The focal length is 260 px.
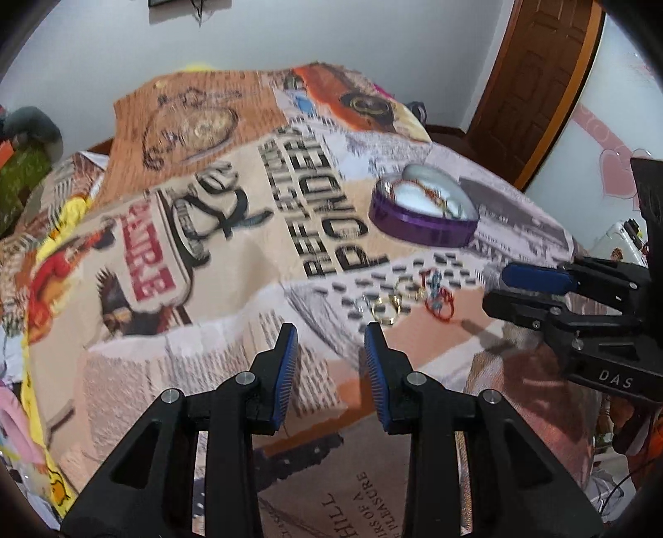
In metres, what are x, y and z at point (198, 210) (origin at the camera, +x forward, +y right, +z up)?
(0.230, -0.136, 0.057)

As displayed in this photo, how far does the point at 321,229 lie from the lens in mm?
206

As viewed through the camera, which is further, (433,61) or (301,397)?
(433,61)

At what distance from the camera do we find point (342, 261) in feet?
0.627

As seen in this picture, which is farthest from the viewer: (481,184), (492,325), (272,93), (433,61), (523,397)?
(433,61)

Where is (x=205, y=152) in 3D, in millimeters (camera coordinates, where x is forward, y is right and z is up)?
(391, -232, 208)

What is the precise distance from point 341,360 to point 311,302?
42 millimetres

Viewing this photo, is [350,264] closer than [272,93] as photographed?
Yes

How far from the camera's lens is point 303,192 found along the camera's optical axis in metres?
0.237

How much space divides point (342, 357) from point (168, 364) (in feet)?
0.374

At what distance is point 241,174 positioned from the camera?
24.7cm

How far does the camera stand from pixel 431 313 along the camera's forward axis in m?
0.166

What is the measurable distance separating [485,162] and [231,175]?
2061mm

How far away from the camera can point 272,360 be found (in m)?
0.091

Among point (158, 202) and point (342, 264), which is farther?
point (158, 202)

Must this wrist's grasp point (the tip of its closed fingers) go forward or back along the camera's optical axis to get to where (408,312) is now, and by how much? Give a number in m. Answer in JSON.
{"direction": "forward", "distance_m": 0.035}

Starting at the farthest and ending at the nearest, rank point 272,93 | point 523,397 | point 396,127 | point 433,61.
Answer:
point 433,61
point 396,127
point 272,93
point 523,397

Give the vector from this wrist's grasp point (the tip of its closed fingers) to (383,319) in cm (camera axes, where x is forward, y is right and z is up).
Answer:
(3.1, 3.3, 0.1)

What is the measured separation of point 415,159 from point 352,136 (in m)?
0.088

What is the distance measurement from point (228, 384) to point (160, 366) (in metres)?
0.100

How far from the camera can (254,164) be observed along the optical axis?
247mm

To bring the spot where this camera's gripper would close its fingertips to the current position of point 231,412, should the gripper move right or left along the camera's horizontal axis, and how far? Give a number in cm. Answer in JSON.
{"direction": "left", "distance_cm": 2.9}

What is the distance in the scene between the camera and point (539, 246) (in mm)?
215

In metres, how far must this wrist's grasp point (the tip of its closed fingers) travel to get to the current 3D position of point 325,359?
0.021

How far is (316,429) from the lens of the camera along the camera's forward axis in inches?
4.40

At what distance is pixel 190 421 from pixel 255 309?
0.096 m

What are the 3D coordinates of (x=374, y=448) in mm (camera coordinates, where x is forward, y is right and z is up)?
(105, 22, -93)
